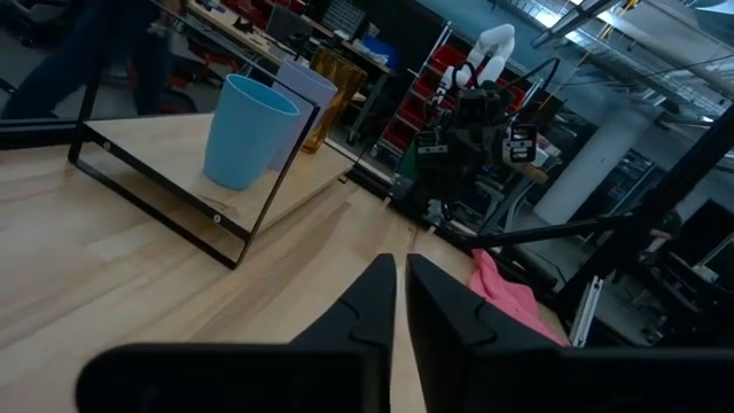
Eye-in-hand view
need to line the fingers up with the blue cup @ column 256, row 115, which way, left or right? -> left
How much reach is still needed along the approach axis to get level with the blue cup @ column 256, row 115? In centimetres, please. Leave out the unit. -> 26.3
